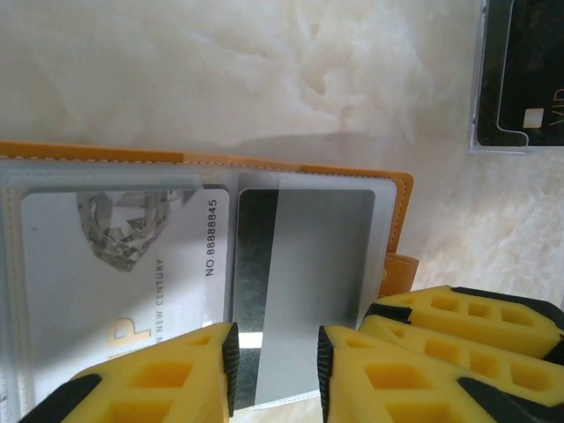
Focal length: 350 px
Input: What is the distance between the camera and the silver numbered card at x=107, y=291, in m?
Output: Approx. 0.093 m
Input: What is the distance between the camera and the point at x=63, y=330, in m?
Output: Approx. 0.089 m
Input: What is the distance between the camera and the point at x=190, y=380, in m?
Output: Approx. 0.063 m
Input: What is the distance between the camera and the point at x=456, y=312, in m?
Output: Approx. 0.128 m
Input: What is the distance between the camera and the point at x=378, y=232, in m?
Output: Approx. 0.137 m
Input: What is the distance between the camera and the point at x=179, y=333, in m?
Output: Approx. 0.109 m
